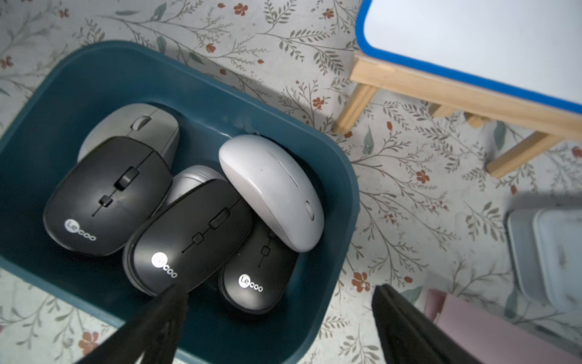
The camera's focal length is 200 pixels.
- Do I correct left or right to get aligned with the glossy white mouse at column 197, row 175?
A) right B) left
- B
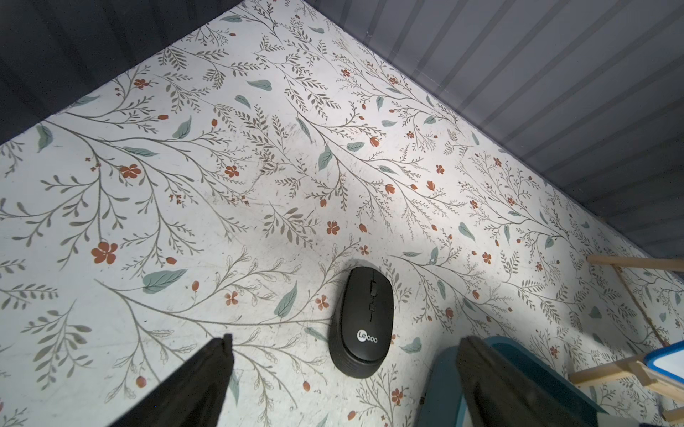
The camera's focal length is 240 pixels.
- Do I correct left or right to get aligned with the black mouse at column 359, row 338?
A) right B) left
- A
